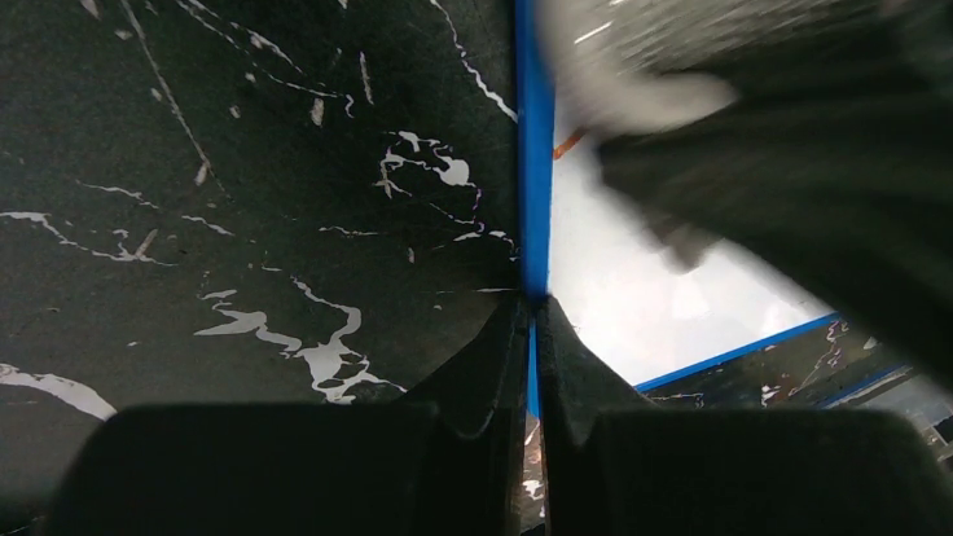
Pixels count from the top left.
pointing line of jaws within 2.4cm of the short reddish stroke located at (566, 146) No
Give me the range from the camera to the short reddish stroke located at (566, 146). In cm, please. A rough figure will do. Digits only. 11
